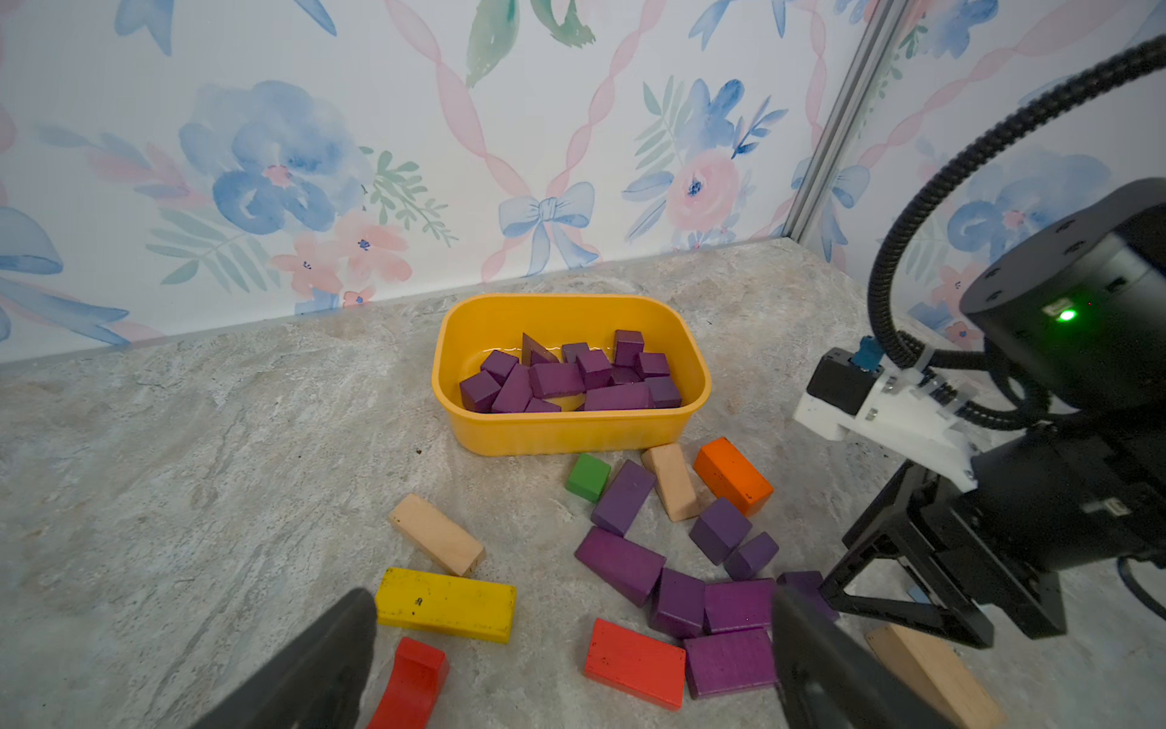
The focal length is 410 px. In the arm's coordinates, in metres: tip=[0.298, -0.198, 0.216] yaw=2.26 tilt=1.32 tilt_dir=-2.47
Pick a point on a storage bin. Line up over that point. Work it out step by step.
Storage bin: at (568, 432)
Spot straight below the gripper: below the image
Offset right in the image ≈ 0.007 m
Offset up in the image ≈ 0.186 m
Image right, in the arm's axes = (cos(yaw), sin(yaw)) = (cos(2.26), sin(2.26)) = (-0.636, 0.772)
Image up, in the arm's axes = (-sin(yaw), cos(yaw)) = (-0.772, -0.636)
Move = offset right × image right + offset up × image up = 0.007 × (-0.636, 0.772) + 0.186 × (-0.772, -0.636) = (-0.148, -0.113) m
Target = tip + move = (0.298, -0.198) + (-0.148, -0.113) = (0.150, -0.311) m
Length of the move = √((-0.148)² + (-0.113)²) = 0.186 m
Lined up before moving (within 0.02 m)? 0.186 ≥ 0.02, so no
